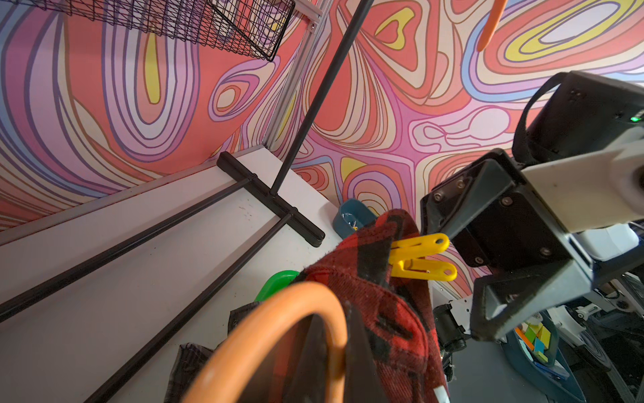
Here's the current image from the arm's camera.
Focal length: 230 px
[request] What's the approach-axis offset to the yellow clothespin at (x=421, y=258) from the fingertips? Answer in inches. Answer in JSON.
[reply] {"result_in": 1.9}
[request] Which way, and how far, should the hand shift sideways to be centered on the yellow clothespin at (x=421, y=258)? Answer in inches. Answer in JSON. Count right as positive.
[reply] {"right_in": 2.4}
